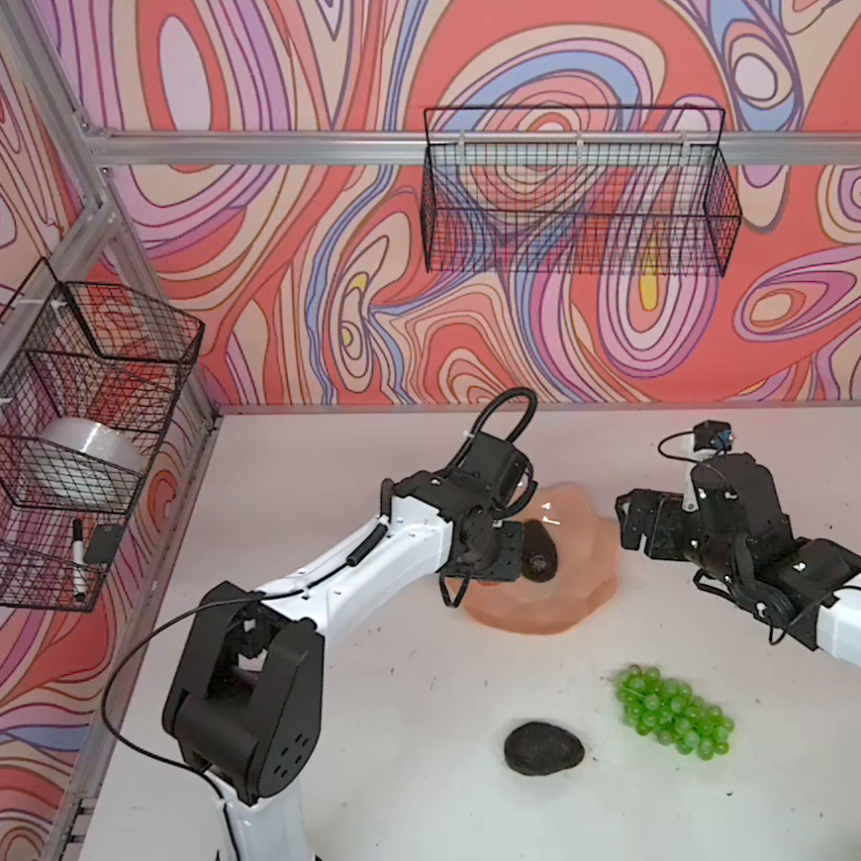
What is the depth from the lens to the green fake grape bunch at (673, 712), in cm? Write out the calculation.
Actual size: about 14.9 cm
Edge pixels: (614, 683), (732, 742)
Apparent size = sqrt((732 - 614)^2 + (742 - 683)^2) = 132 px
Focal length: about 730 px
Depth = focal length * actual size / apparent size = 730 * 14.9 / 132 = 82.4 cm
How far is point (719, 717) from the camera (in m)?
0.863
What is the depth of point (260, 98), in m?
0.893
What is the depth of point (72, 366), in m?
0.767
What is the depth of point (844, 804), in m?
0.841
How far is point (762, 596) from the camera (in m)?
0.595
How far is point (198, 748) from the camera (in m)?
0.504
